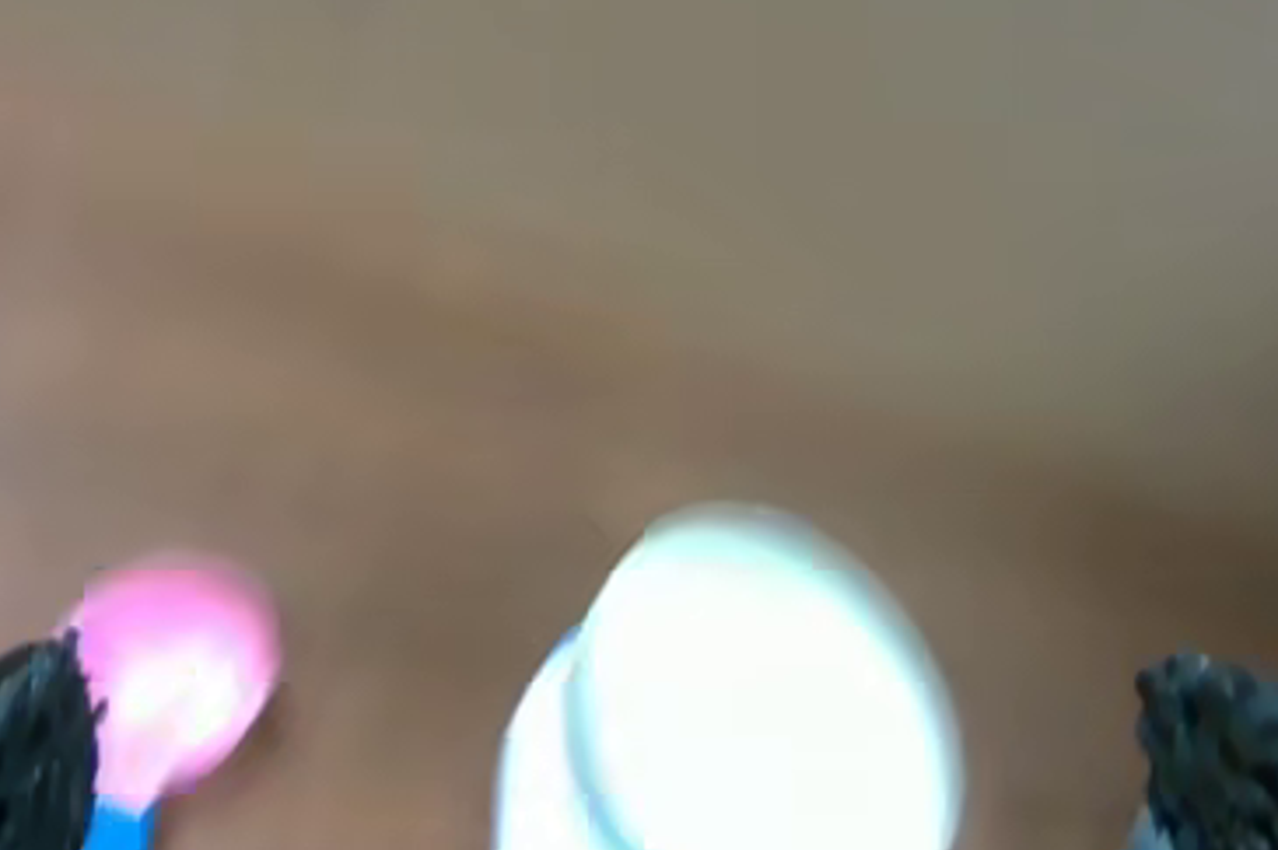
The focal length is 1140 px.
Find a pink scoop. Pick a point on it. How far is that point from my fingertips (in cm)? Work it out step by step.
Where the fingertips would meet: pixel (639, 709), depth ≈ 9.5 cm
Pink scoop: pixel (173, 620), depth ≈ 45.2 cm
Forward = object depth - fingertip depth = 45.2 - 9.5 = 35.7 cm
Right of the fingertips ≈ -19.0 cm
Down from the fingertips ≈ 9.2 cm
Total distance = sqrt(forward^2 + right^2 + down^2) = sqrt(35.7^2 + (-19.0)^2 + 9.2^2) = 41.5 cm
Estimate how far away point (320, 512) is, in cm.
51.8
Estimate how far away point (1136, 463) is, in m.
0.877
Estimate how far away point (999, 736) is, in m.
0.626
